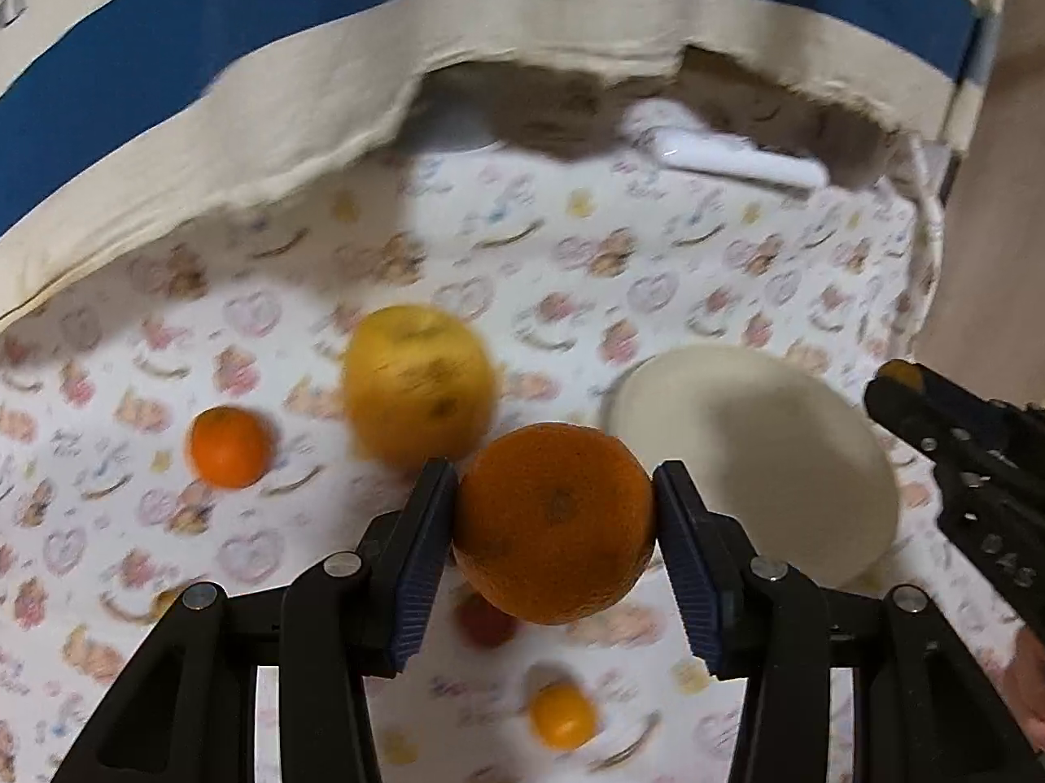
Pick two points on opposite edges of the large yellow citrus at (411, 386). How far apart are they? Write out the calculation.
Actual size ≈ 7.8 cm
Edges: (345, 407), (490, 362)
Size in the image = sqrt((490 - 345)^2 + (407 - 362)^2) = 152 px
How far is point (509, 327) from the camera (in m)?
0.329
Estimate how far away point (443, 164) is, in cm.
25.3
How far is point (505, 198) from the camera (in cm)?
27.1
